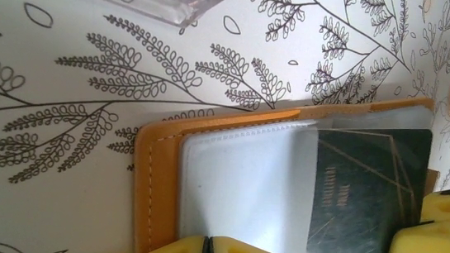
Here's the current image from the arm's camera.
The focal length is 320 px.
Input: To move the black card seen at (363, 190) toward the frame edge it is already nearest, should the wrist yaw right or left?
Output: left
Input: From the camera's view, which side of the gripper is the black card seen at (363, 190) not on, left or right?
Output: left
